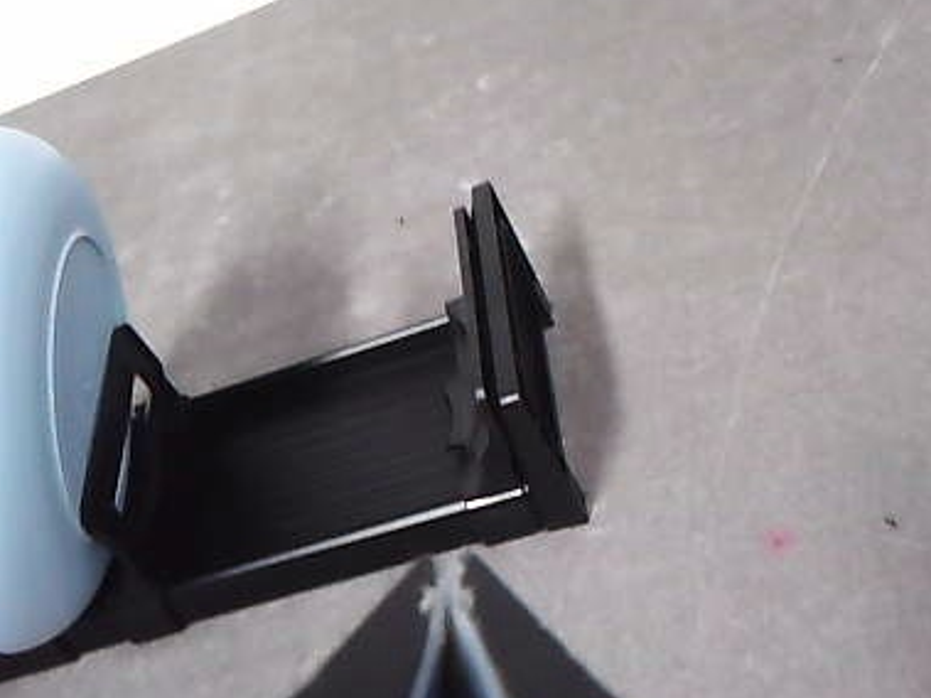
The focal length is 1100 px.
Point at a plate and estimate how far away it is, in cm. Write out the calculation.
Position in the image: (23, 298)
Edge pixels: (3, 649), (30, 136)
Size in pixels = sqrt((30 - 3)**2 + (649 - 136)**2) = 514 px
Real size ~ 17.9 cm
Distance from the camera = focal length * real size / size in pixels = 1100 * 17.9 / 514 = 38.3 cm
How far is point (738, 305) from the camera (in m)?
0.457
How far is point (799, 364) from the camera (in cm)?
42.7
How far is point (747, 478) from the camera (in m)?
0.405
